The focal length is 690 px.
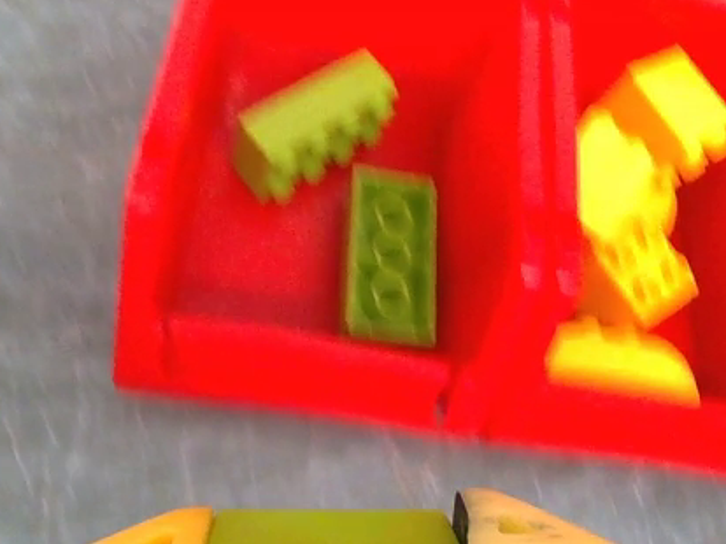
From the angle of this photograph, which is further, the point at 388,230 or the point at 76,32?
the point at 76,32

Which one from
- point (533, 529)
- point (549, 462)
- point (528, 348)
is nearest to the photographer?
point (533, 529)

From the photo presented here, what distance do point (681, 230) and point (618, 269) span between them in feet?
0.290

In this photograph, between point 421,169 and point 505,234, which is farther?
point 421,169

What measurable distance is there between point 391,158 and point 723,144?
0.131 metres

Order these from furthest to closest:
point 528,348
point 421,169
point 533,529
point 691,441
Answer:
point 421,169, point 691,441, point 528,348, point 533,529

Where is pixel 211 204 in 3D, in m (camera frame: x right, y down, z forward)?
(-0.059, -0.026, 0.267)

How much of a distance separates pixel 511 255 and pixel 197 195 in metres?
0.125

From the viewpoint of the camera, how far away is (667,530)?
0.882 feet

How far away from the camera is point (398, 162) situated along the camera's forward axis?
0.977 ft

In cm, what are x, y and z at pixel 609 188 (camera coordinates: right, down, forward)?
(8.8, -3.0, 25.1)

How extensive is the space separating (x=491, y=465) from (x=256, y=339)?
11.0 centimetres

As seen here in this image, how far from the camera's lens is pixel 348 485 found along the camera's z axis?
24.4cm

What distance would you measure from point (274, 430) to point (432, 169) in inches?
5.15

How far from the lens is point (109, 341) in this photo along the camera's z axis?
0.789 feet

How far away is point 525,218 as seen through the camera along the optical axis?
0.209 m

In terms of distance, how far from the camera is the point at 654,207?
0.294 meters

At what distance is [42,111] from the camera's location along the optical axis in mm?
267

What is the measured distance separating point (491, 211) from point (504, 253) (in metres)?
0.022

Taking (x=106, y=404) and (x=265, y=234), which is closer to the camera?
(x=106, y=404)

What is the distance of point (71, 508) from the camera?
21.7 cm

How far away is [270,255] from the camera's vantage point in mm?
266

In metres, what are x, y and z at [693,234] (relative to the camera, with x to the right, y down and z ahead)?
(0.149, -0.017, 0.318)
